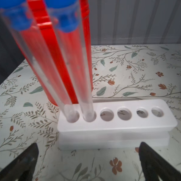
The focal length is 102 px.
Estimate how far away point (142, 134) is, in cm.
12.7
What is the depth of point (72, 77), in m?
0.072
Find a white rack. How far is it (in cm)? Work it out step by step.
Position in the image: (115, 125)
Endpoints: (57, 126), (177, 122)
Size in pixels = √((177 − 57)² + (126 − 122)²) = 120 px
True size ≈ 13.9 cm
Depth = focal length × true size ÷ size in pixels = 102 × 13.9 ÷ 120 = 11.8 cm
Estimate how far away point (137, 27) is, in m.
0.348
